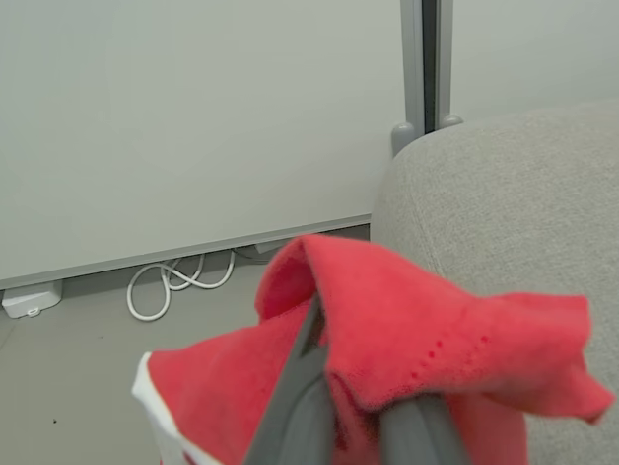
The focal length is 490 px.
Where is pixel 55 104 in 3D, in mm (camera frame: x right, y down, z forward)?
(-357, -180, 722)

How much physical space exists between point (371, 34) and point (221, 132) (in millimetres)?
266

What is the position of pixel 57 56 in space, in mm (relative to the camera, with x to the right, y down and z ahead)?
(-336, -234, 686)

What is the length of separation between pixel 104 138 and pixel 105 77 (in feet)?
0.304

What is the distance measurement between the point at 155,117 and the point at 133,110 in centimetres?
3.0

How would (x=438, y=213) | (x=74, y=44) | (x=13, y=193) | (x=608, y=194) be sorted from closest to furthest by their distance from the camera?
(x=608, y=194) < (x=438, y=213) < (x=74, y=44) < (x=13, y=193)

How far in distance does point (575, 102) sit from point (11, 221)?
942 mm

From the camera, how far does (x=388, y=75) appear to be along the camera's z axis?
72.4cm

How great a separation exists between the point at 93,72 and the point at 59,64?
4.2 centimetres

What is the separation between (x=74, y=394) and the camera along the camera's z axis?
74.4 cm

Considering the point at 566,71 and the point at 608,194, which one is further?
the point at 566,71

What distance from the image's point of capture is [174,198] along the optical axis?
819mm

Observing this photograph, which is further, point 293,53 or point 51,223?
point 51,223

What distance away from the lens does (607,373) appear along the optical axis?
0.217 meters

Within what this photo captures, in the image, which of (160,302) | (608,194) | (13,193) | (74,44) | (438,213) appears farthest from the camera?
(160,302)

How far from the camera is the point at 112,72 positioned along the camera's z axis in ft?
2.299

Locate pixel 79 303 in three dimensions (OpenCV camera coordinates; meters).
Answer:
(-0.424, 0.133, 0.923)

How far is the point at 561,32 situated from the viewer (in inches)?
27.29

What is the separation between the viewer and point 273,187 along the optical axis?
2.687 ft

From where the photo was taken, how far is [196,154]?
0.778 m

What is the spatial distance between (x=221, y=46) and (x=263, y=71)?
6.5cm

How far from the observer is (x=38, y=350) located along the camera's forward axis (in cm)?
83.9

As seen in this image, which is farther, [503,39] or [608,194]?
[503,39]
